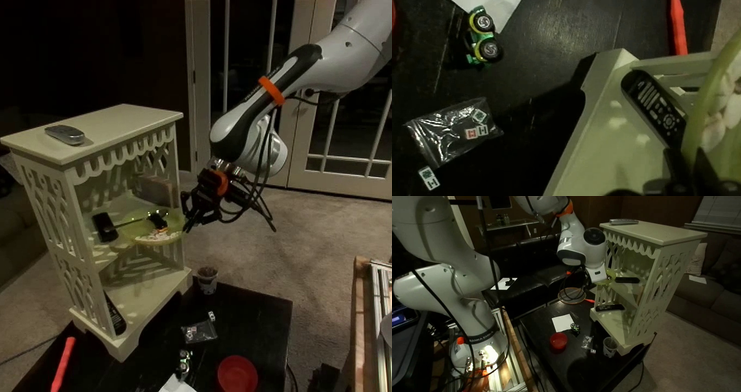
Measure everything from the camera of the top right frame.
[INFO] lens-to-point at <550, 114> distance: 0.674m
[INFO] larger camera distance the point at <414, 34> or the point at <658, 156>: the point at <658, 156>
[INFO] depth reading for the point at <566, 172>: 0.593m
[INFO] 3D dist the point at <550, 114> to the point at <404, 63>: 0.239m
